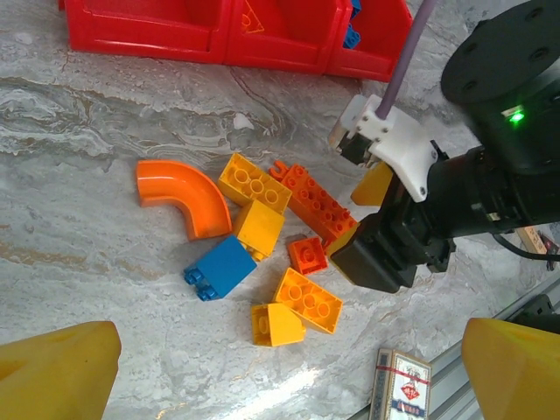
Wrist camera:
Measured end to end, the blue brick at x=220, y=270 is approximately 2 inches.
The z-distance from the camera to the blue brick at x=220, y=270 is 10 inches.
